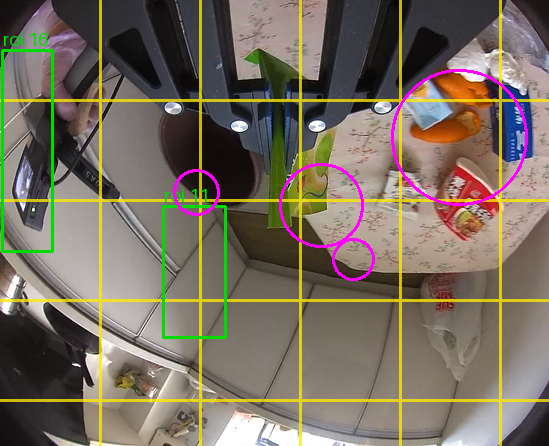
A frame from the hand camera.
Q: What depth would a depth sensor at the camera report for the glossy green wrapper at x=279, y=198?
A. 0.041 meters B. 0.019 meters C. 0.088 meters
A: C
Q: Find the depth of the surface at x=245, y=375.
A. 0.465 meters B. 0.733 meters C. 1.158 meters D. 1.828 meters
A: B
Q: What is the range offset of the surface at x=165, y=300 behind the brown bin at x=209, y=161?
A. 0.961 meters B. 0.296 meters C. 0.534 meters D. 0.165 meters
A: D
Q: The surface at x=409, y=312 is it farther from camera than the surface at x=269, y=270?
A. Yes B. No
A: B
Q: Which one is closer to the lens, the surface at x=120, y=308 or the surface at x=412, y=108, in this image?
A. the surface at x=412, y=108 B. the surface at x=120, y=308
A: A
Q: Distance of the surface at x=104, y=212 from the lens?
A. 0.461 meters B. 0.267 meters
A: A
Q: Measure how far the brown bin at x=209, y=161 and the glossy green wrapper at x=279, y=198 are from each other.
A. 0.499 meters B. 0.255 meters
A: A
